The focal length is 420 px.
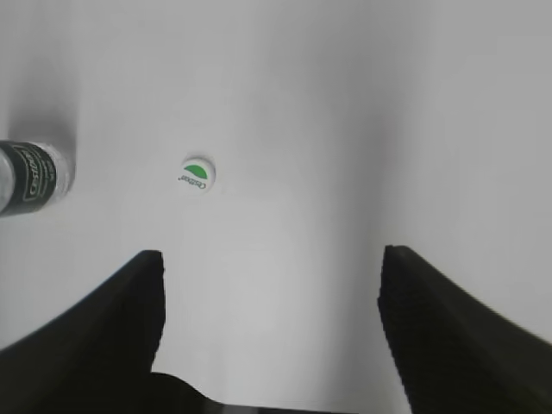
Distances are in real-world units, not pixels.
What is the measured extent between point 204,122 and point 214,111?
0.041 ft

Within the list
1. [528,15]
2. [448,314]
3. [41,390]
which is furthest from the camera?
[528,15]

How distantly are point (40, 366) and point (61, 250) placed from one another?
1.109 feet

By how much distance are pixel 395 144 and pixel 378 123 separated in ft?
0.074

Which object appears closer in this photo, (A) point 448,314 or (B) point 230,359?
(A) point 448,314

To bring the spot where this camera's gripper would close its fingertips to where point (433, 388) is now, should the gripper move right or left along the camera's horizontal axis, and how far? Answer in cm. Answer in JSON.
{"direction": "right", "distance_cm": 3.3}

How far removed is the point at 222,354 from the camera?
0.373 metres

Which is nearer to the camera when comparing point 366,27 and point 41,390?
point 41,390

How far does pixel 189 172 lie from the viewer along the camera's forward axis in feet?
1.157

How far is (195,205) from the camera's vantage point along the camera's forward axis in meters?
0.363

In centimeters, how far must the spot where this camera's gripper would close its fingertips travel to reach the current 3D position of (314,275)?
25.0

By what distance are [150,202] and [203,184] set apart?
5.1cm

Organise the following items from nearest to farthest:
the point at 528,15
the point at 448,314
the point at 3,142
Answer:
the point at 448,314, the point at 3,142, the point at 528,15

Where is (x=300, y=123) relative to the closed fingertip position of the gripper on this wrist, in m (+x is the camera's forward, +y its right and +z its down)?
(0.232, 0.020, -0.082)

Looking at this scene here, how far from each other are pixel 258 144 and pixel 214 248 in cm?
9.8

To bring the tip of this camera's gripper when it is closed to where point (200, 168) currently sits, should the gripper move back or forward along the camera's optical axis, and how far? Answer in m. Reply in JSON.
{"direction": "forward", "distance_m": 0.231}

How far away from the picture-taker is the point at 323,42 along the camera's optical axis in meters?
0.347

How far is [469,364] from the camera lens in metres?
0.072

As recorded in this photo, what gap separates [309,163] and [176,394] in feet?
0.791

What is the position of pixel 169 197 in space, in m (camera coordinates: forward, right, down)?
(0.363, -0.093, 0.006)

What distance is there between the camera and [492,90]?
1.135 ft

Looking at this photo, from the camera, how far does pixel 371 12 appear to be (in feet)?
1.126

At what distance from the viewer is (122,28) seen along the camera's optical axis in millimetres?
351

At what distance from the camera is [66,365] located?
68mm

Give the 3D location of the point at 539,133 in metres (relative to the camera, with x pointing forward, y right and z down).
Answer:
(0.348, 0.213, -0.047)

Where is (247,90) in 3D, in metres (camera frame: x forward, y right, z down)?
(0.352, -0.025, -0.084)

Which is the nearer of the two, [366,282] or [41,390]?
[41,390]
